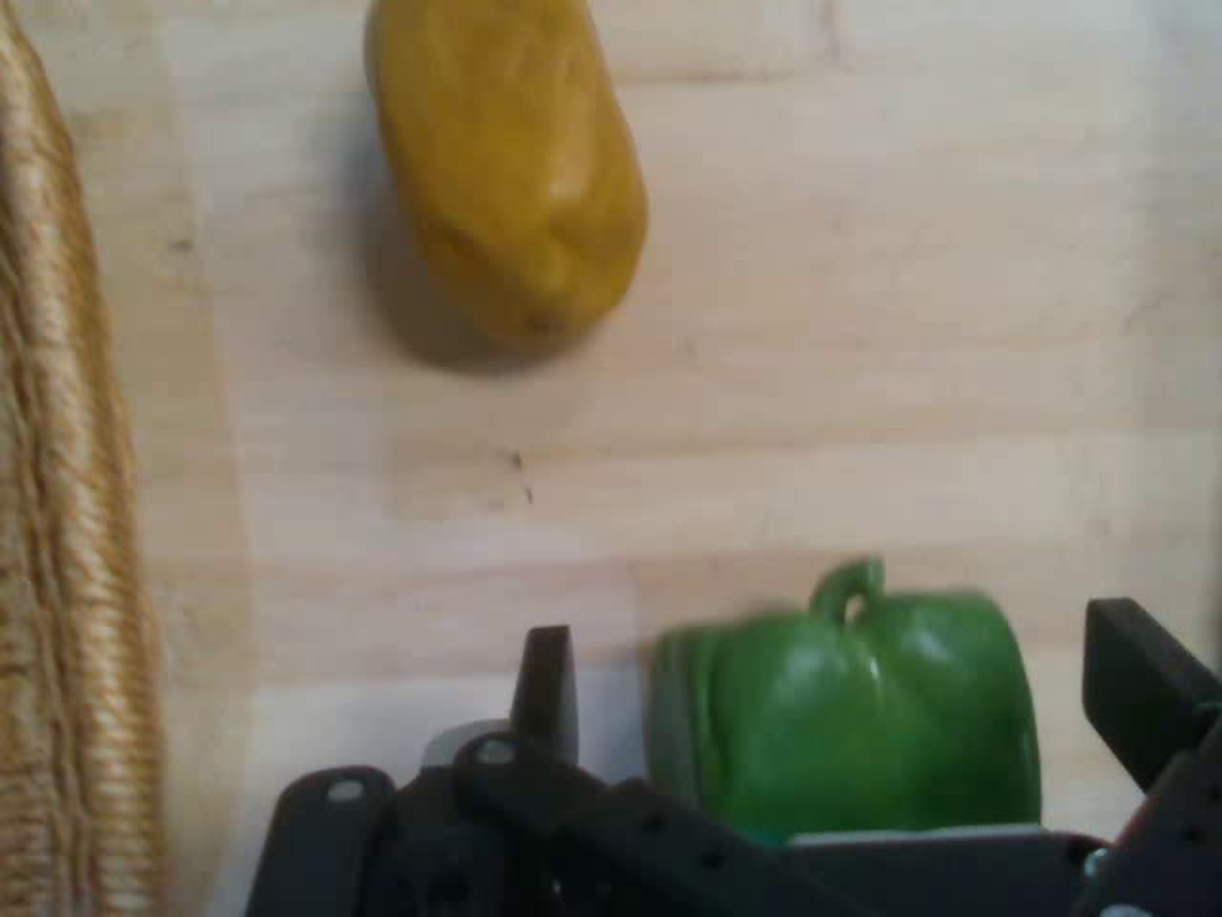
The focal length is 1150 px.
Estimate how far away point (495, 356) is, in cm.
27.8
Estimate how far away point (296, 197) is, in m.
0.29
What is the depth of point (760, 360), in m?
0.28
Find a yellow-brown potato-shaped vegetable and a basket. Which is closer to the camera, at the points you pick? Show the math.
Yellow-brown potato-shaped vegetable: at (506, 138), depth: about 23.0 cm
Basket: at (62, 405), depth: about 20.3 cm
Comparison: 20.3 < 23.0
Closer: basket
